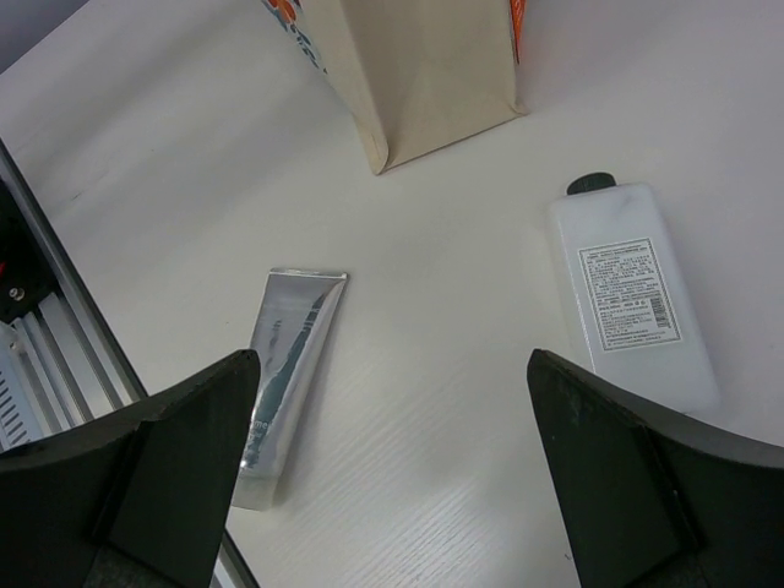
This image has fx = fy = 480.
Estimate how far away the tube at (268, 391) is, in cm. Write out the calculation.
True size: about 19.3 cm
Endpoints: (232, 502), (309, 272)
Size in the image = sqrt((309 - 232)^2 + (502 - 272)^2) = 243 px
Depth = focal length * true size / size in the image = 480 * 19.3 / 243 = 38.1 cm
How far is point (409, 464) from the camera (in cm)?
35.9
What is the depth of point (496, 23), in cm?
35.6
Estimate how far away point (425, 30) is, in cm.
34.5
